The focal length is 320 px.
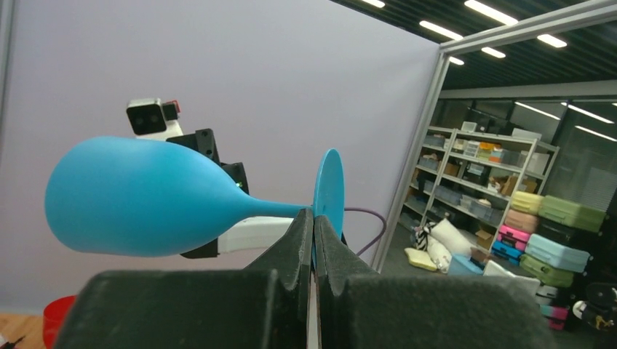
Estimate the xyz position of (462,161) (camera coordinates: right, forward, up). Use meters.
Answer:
(2.215, 4.672, 0.249)

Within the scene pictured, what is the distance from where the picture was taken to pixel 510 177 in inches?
155.37

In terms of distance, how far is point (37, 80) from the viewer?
68.9 centimetres

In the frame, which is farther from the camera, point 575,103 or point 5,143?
point 575,103

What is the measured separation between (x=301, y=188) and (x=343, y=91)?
0.289 m

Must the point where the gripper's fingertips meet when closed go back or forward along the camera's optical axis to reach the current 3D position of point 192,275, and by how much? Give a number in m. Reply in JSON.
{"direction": "back", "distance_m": 0.116}

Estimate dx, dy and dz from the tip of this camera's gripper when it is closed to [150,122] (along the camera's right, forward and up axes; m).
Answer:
(-0.213, 0.260, 0.091)

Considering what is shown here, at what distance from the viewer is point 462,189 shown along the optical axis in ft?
15.003

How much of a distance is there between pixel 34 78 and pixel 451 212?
470.1 cm

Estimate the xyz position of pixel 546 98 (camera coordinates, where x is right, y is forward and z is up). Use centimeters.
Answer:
(302.1, 404.2, 103.2)

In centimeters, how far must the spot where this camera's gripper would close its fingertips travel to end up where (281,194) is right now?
73.5

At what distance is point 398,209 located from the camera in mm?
959

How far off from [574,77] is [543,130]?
0.685 m

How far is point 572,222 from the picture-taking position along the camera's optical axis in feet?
10.041

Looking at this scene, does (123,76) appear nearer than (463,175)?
Yes

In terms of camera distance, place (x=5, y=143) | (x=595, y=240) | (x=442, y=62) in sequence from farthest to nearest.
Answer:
(x=595, y=240)
(x=442, y=62)
(x=5, y=143)

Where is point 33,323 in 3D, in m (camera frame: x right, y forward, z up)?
(-0.651, 0.720, -0.337)

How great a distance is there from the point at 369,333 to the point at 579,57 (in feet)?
14.564

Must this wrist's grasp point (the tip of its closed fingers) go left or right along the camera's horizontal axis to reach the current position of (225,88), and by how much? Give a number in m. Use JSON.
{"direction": "left", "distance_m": 0.218}

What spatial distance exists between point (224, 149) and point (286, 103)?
20.0cm

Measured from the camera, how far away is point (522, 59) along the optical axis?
368.6cm

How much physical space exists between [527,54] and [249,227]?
13.870 ft

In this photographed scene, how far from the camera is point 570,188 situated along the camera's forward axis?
364.3 cm

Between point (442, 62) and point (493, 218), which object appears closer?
point (442, 62)

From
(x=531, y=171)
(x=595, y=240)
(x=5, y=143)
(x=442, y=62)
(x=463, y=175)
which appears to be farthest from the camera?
(x=463, y=175)

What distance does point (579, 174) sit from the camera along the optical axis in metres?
3.608

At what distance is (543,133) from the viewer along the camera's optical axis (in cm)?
402.0
